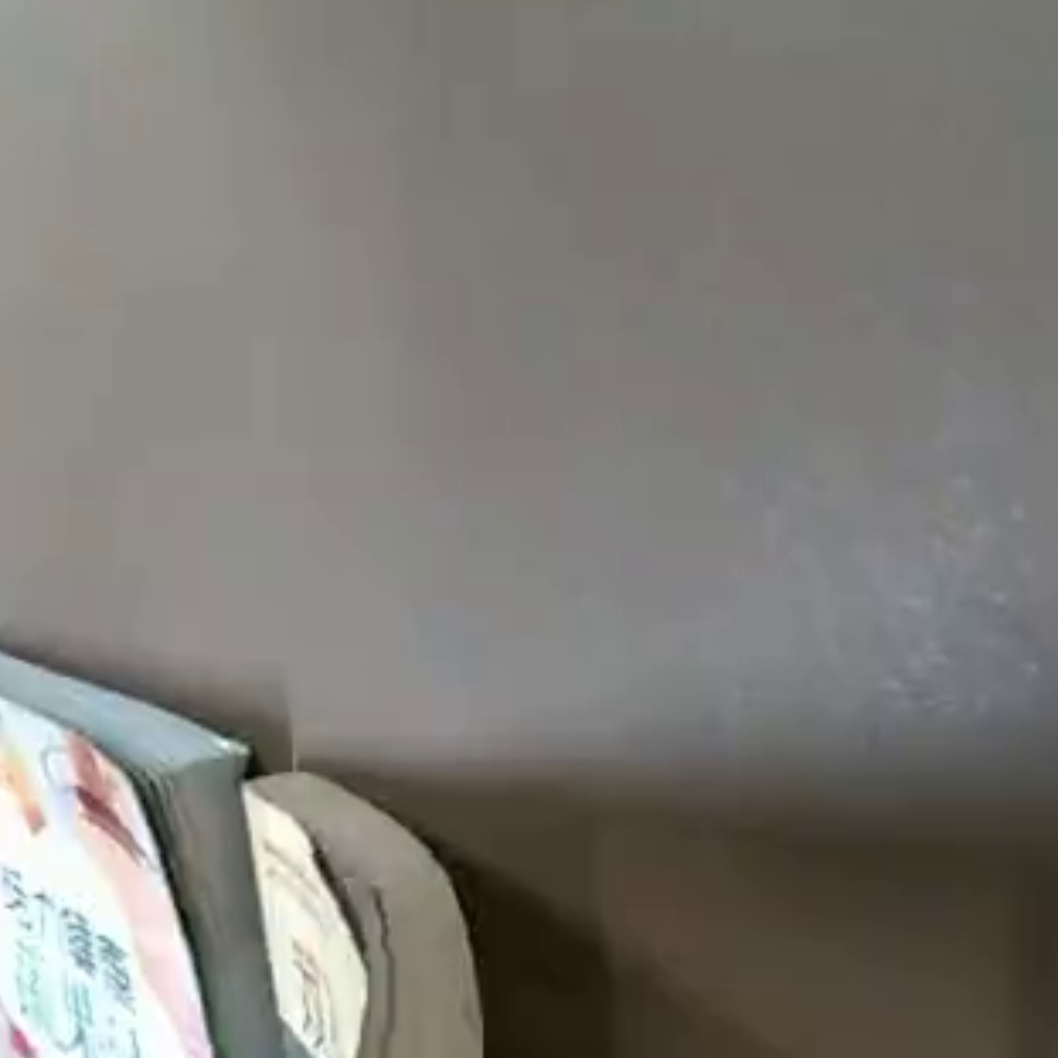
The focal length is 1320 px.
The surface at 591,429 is 0.0cm above the tabletop.
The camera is 12.9cm above the tabletop.
